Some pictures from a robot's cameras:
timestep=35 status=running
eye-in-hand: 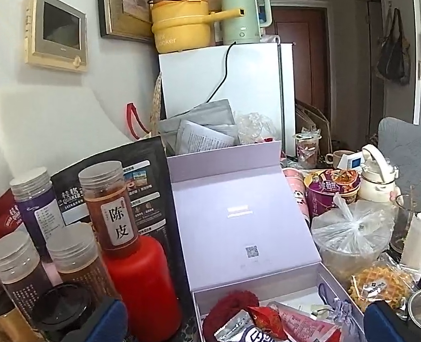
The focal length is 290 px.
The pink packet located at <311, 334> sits 0.34 m from the camera.
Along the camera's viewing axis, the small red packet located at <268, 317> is 0.35 m out.
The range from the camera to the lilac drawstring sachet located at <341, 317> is 0.33 m.
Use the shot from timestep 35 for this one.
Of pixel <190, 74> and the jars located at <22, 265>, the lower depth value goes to the jars located at <22, 265>.
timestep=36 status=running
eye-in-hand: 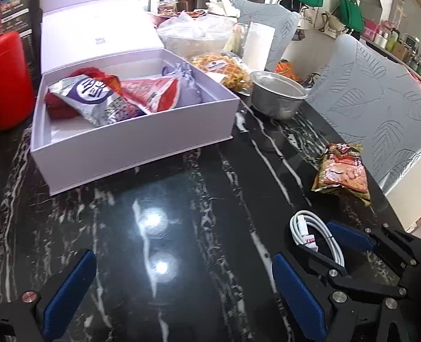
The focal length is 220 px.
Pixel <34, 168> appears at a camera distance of 0.19 m.
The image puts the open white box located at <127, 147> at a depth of 0.20 m.
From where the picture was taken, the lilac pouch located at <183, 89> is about 0.27 m away.
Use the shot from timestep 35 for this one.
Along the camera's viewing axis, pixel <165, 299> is 0.38 m out.
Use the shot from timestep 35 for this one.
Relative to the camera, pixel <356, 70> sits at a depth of 2.94 m.
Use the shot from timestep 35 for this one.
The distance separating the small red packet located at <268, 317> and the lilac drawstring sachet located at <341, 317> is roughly 0.10 m.
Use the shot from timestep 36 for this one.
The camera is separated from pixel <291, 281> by 0.09 m.
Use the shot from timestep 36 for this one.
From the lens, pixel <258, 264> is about 0.17 m away.
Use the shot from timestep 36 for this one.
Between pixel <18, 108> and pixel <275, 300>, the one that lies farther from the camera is pixel <18, 108>.
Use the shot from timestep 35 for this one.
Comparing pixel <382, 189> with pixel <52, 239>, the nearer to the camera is pixel <52, 239>.
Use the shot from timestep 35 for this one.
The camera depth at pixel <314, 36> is 3.50 m.
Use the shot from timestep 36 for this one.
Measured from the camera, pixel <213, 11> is 0.47 m away.
